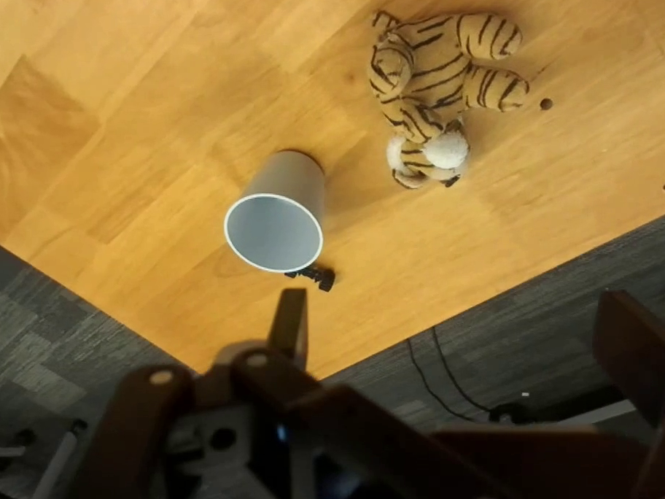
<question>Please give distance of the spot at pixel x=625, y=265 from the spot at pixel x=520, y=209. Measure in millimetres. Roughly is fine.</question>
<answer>approx. 1107 mm</answer>
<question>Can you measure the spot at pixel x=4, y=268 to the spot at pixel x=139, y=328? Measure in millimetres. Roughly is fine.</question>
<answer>approx. 1433 mm</answer>
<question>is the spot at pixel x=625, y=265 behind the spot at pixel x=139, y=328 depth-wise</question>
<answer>yep</answer>
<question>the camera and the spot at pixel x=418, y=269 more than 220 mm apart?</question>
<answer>yep</answer>
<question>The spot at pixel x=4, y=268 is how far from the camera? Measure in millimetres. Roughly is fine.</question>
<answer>approx. 1810 mm</answer>
